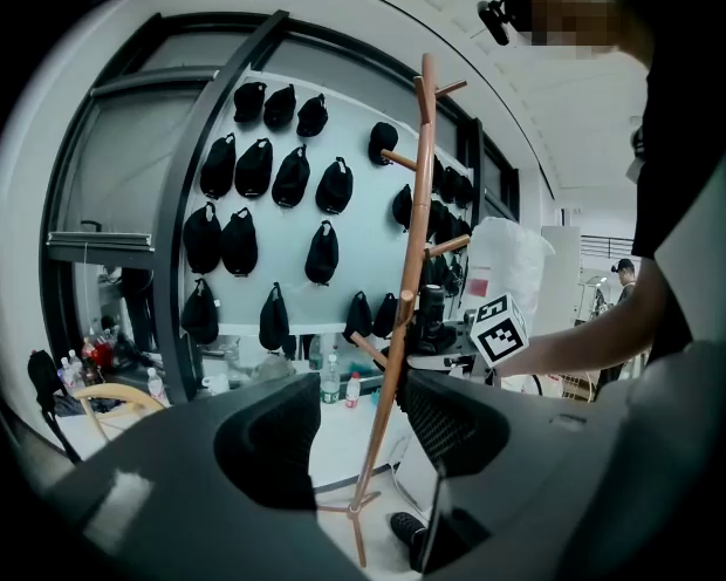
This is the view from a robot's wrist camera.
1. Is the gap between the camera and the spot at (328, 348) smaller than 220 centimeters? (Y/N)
Y
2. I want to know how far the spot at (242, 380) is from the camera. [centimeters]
81.6 centimeters
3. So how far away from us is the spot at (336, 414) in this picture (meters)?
0.769 meters
